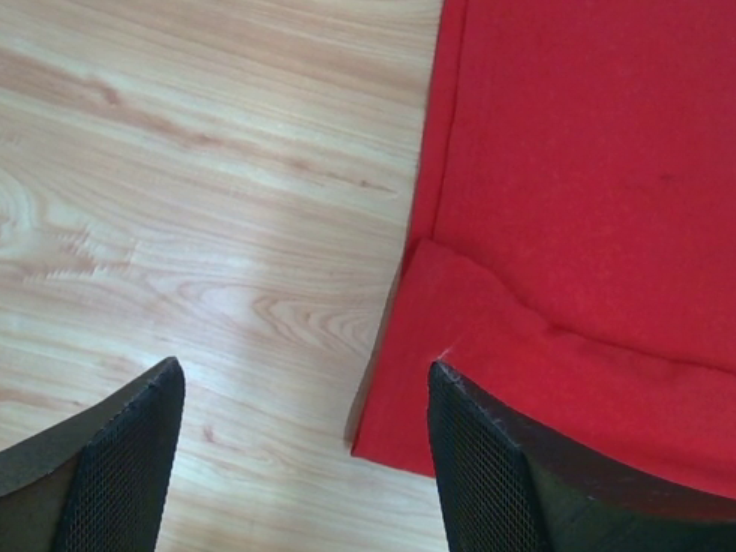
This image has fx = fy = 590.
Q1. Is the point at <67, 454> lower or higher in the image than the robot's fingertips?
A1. lower

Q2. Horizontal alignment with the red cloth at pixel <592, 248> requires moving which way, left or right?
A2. right

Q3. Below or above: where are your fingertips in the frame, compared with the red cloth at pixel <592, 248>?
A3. below

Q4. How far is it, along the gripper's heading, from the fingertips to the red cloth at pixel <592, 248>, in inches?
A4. 6.3

